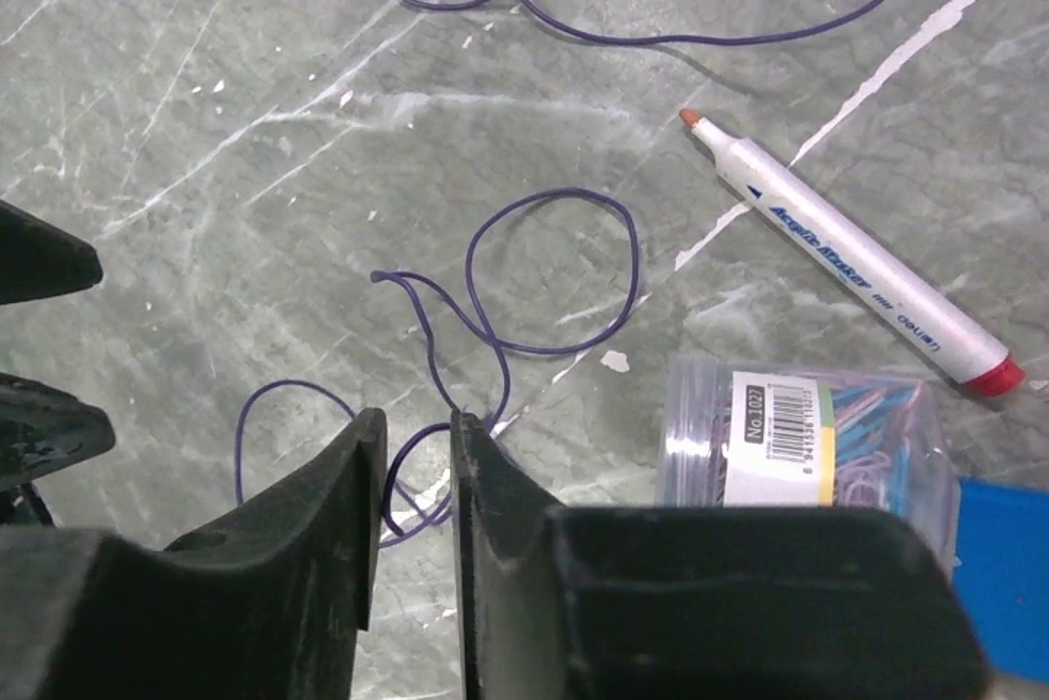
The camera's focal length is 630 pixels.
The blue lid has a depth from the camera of 0.145 metres.
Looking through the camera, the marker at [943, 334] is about 0.159 metres away.
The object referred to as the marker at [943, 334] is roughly 0.109 metres long.
